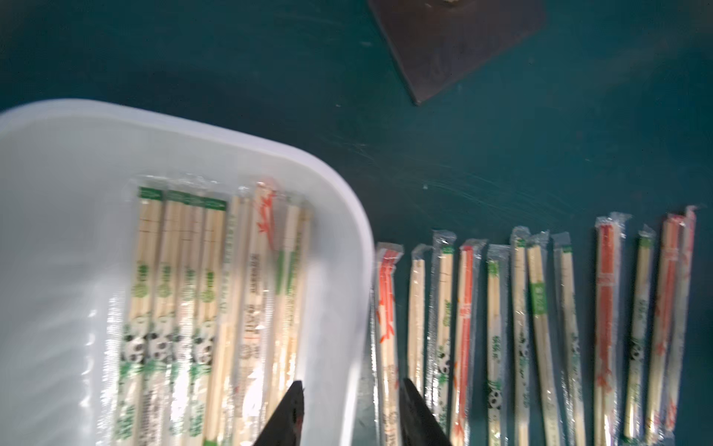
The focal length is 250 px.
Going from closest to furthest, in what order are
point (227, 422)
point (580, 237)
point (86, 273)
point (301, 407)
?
point (301, 407) < point (86, 273) < point (227, 422) < point (580, 237)

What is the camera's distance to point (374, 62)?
0.18 meters

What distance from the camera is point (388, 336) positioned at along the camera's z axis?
7.40 inches

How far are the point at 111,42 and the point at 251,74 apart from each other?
7.6 centimetres

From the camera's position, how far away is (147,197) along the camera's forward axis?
0.15 metres

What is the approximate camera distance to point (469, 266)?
0.20 m

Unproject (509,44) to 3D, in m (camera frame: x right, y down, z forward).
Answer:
(0.127, -0.144, 0.202)

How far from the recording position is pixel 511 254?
8.33 inches

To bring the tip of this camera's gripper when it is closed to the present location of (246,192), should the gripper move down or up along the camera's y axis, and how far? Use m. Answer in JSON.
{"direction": "up", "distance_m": 0.076}

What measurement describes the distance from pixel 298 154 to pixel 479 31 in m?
0.19

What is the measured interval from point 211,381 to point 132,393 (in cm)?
4.5

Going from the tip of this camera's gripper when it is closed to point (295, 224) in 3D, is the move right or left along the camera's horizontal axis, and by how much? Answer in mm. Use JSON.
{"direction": "left", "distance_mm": 39}

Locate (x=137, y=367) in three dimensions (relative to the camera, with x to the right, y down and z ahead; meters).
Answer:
(-0.133, 0.077, 0.154)

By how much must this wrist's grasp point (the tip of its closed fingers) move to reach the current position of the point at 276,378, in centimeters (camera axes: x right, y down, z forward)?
(-5.3, 4.4, 7.8)

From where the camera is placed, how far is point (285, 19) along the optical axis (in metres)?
0.16

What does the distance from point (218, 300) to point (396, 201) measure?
0.455 ft

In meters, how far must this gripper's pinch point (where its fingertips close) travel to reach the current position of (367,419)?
0.13

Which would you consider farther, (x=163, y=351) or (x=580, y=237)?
(x=580, y=237)

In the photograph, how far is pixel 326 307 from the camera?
0.18 m

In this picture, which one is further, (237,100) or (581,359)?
(581,359)

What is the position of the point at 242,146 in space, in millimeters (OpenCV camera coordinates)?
(-48, -35, 107)

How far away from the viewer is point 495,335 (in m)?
0.21

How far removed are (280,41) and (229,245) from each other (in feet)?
0.43

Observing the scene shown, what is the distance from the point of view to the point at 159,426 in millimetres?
158

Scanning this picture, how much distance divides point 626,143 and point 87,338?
44.9cm

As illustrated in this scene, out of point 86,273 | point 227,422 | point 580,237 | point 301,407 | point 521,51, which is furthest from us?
point 580,237

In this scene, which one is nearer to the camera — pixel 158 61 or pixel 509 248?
pixel 158 61
